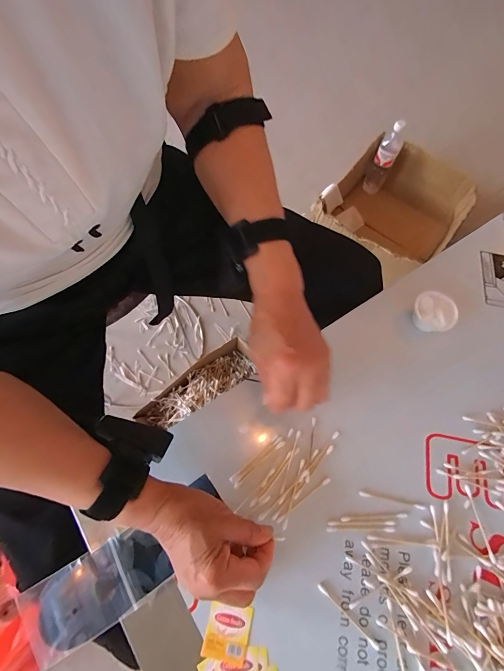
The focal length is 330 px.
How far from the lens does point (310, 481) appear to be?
0.357 m

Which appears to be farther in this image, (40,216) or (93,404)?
(93,404)

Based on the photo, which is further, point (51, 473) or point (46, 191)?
point (51, 473)

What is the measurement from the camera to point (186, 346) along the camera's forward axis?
0.880 metres

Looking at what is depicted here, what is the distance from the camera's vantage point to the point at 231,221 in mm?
325

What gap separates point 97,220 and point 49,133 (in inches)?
2.21

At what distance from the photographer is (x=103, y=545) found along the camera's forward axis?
326 mm

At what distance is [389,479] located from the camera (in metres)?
0.361

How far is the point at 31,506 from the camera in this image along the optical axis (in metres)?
0.336

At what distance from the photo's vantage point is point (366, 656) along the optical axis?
304mm

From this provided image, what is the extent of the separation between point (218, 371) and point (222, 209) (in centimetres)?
56.0

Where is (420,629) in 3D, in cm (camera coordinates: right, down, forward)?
(15.9, 27.8, 30.8)

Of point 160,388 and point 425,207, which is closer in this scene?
point 160,388

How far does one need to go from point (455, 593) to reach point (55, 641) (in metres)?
0.383

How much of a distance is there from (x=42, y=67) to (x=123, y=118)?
1.73 inches

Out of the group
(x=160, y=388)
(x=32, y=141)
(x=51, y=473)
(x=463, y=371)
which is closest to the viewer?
(x=32, y=141)

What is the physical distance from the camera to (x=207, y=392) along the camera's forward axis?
775 mm

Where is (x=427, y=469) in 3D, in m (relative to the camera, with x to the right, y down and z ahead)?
(0.199, 0.152, 0.369)

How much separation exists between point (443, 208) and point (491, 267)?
2.106 feet

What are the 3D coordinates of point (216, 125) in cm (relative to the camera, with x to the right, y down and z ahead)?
(-3.2, -18.9, 29.4)

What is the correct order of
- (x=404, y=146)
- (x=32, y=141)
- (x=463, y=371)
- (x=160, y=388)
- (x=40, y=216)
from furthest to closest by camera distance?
(x=404, y=146) > (x=160, y=388) > (x=463, y=371) > (x=40, y=216) > (x=32, y=141)

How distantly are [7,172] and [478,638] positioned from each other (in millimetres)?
518

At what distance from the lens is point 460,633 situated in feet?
0.995
